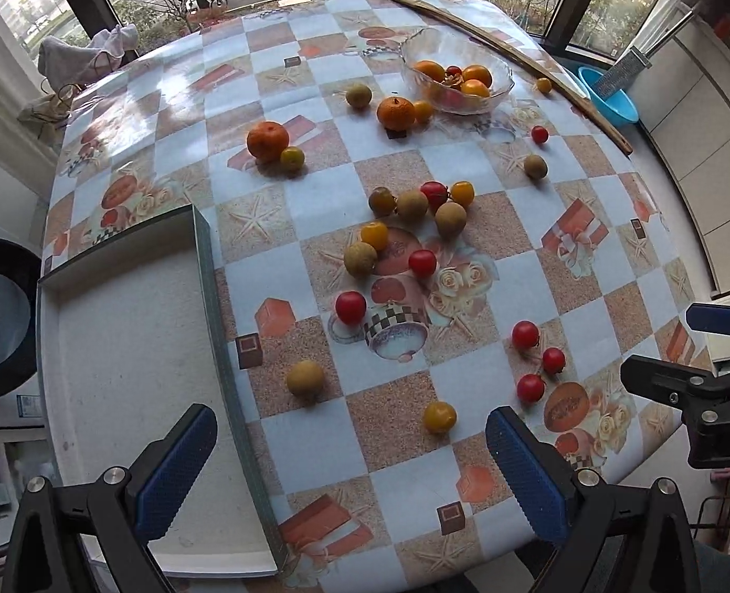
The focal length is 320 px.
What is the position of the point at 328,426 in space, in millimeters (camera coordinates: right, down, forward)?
(-26, 95, 224)

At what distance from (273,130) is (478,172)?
7.69 inches

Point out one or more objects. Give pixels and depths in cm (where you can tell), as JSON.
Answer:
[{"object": "empty shallow box", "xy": [126, 376], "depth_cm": 21.8}, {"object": "glass bowl", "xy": [501, 93]}]

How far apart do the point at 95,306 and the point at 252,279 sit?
172 mm

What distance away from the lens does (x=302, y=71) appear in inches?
12.51

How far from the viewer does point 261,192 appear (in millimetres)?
272

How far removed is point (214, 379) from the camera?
224mm

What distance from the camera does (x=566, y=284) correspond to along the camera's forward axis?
0.26m

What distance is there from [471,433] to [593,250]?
0.22 m

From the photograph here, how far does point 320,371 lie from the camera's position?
0.22 m

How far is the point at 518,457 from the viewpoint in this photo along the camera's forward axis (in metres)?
0.08

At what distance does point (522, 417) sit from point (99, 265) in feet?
1.35

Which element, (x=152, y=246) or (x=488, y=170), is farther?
(x=488, y=170)

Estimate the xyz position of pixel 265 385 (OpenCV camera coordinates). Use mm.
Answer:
(-75, 67, 230)

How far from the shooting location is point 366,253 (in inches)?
9.22

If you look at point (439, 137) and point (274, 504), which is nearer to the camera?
point (274, 504)

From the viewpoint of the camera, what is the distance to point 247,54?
331mm
